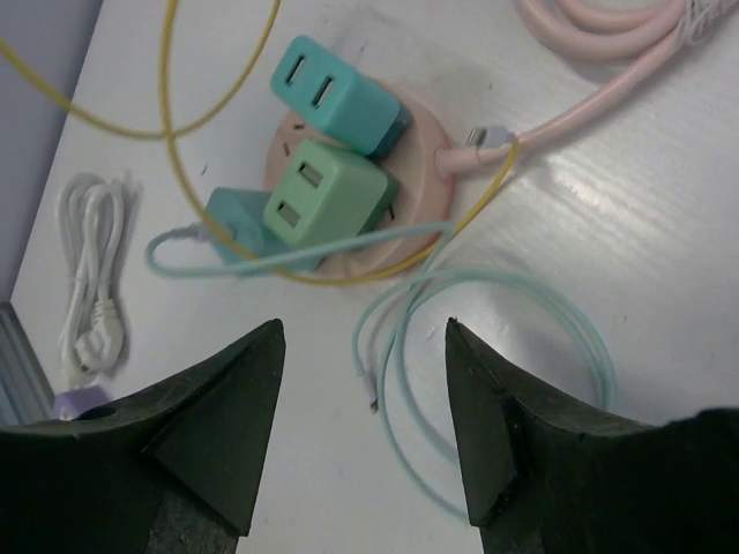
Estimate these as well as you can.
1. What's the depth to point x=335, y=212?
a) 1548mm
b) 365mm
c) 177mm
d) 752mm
c
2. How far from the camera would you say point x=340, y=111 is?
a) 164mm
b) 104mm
a
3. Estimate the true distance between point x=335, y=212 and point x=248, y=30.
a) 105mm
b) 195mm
b
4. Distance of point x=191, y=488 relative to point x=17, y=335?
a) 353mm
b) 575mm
b
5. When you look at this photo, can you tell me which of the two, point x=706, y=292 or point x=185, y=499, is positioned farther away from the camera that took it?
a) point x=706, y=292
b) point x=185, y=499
a
